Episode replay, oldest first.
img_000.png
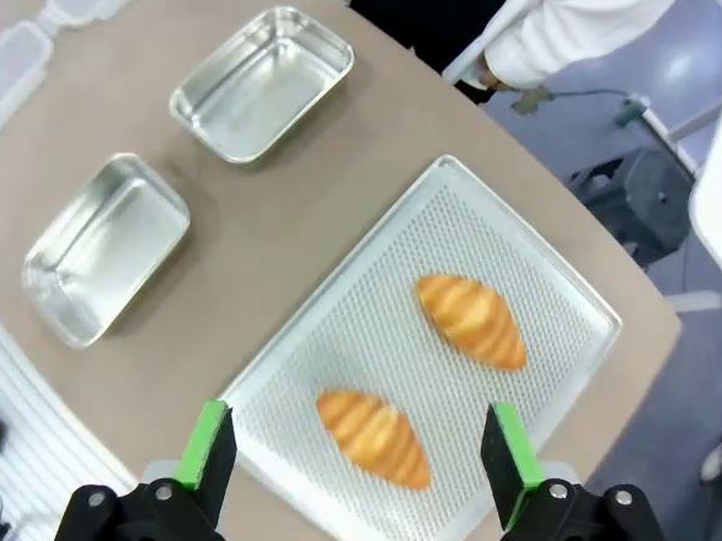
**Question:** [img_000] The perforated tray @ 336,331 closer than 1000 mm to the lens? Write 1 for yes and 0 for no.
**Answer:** 1

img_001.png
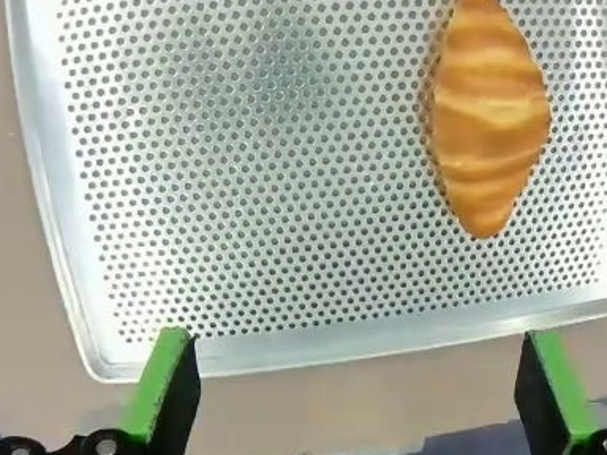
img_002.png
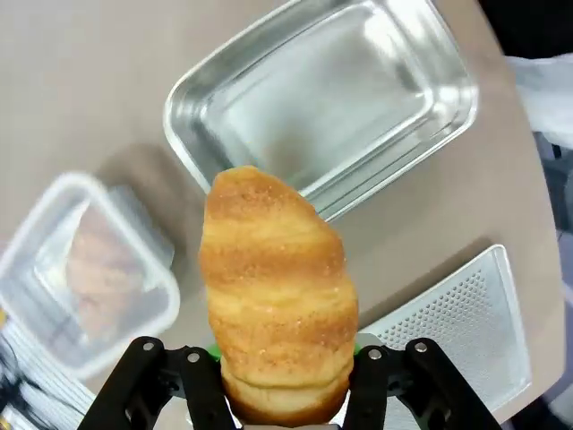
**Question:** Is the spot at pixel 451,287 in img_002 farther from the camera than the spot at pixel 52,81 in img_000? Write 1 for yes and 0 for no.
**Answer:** 0

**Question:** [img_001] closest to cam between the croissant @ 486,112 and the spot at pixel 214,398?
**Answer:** The croissant @ 486,112.

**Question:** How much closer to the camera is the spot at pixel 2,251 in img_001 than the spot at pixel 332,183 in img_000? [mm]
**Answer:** 125 mm.

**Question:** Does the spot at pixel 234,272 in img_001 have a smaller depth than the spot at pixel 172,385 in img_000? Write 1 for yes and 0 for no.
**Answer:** 1

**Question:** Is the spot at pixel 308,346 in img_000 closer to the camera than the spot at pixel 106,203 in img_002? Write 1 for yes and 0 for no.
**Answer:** 0

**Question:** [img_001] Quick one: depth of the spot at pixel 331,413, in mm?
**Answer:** ~422 mm.

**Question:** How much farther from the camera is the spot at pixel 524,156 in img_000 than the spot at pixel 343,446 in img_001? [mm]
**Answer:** 75 mm.

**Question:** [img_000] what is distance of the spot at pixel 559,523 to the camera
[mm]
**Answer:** ~78 mm.

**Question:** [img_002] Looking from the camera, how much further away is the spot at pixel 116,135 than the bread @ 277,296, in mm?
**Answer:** ~150 mm.

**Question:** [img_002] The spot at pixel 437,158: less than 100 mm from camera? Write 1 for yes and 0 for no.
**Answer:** 0

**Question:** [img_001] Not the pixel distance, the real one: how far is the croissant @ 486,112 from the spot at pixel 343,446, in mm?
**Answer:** ~286 mm.

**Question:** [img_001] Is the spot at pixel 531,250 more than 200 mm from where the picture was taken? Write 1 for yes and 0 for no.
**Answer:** 1

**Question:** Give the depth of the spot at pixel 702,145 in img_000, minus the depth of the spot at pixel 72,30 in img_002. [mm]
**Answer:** 1419 mm.

